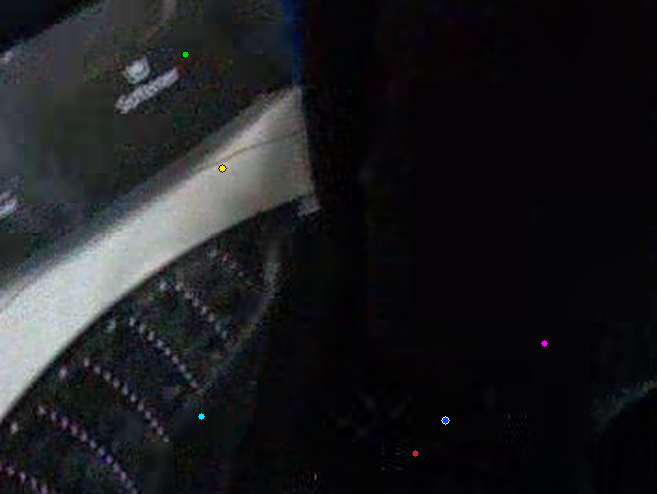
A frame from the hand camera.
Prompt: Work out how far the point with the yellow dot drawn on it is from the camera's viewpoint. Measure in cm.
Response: 42.5 centimeters

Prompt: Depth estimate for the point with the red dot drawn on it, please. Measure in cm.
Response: 7.0 centimeters

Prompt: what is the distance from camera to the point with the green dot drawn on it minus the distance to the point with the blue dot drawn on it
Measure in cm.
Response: 29.7 centimeters

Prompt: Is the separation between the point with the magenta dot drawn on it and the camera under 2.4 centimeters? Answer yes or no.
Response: no

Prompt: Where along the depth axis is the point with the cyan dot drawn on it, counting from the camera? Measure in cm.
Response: 6.9 centimeters

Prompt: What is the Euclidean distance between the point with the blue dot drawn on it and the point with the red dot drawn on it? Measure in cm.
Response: 0.5 centimeters

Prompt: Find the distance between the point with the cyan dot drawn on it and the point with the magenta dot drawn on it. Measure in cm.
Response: 3.1 centimeters

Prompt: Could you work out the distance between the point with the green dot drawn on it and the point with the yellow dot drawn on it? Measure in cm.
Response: 7.9 centimeters

